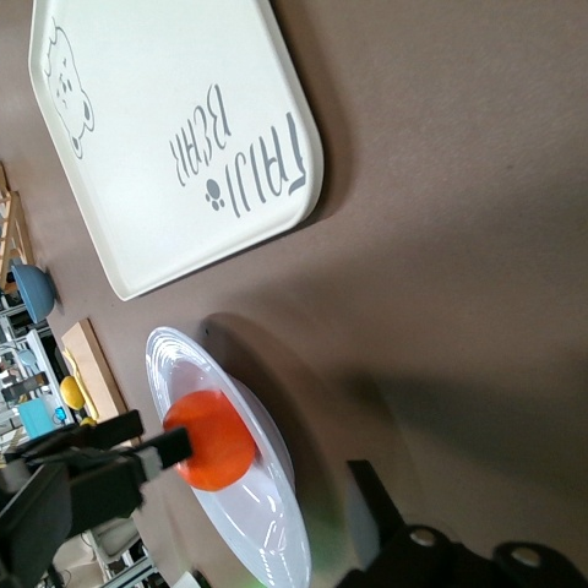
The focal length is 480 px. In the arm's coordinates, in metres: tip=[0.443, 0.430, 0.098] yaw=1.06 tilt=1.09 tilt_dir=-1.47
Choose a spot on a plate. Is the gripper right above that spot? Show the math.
Plate: at (254, 513)
Spot straight below the gripper: (401, 357)
Gap right in the picture ≈ -0.078 m
Gap up in the picture ≈ -0.231 m
Picture right, in the arm's axes = (cos(yaw), sin(yaw)) = (cos(1.06), sin(1.06)) = (0.489, 0.872)
Picture up, in the arm's axes = (-sin(yaw), cos(yaw)) = (-0.872, 0.489)
Move = gap right · picture right + gap up · picture up = -0.078 · (0.489, 0.872) + (-0.231) · (-0.872, 0.489) = (0.163, -0.181) m
New position = tip + move = (0.443, 0.430) + (0.163, -0.181) = (0.606, 0.249) m
Length of the move = √(0.163² + (-0.181)²) = 0.244 m
Lined up (within 0.02 m)? 0.244 ≥ 0.02, so no
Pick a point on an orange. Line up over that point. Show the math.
Orange: at (221, 440)
Spot straight below the gripper: (401, 357)
Gap right in the picture ≈ -0.096 m
Gap up in the picture ≈ -0.138 m
Picture right, in the arm's axes = (cos(yaw), sin(yaw)) = (cos(1.06), sin(1.06)) = (0.489, 0.872)
Picture up, in the arm's axes = (-sin(yaw), cos(yaw)) = (-0.872, 0.489)
Move = gap right · picture right + gap up · picture up = -0.096 · (0.489, 0.872) + (-0.138) · (-0.872, 0.489) = (0.073, -0.151) m
New position = tip + move = (0.443, 0.430) + (0.073, -0.151) = (0.516, 0.279) m
Length of the move = √(0.073² + (-0.151)²) = 0.168 m
Lined up before moving (within 0.02 m)? 0.168 ≥ 0.02, so no
